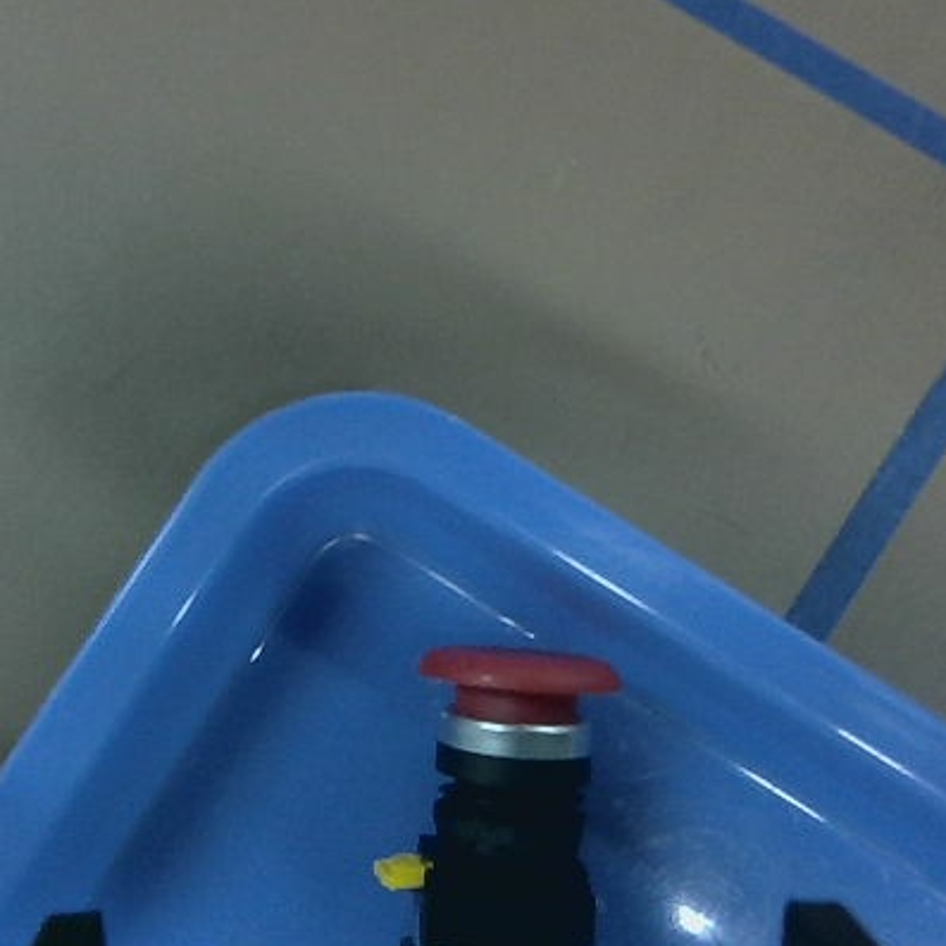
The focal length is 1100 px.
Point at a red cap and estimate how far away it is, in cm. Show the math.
Position in the image: (530, 687)
Edge pixels: (452, 683), (612, 692)
Span in pixels = sqrt((612 - 452)**2 + (692 - 683)**2) = 160 px
True span ~ 2.9 cm
Depth = focal length * true span / span in pixels = 1100 * 2.9 / 160 = 19.9 cm
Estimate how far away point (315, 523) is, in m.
0.225
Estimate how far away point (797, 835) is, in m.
0.225
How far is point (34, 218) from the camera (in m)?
0.248
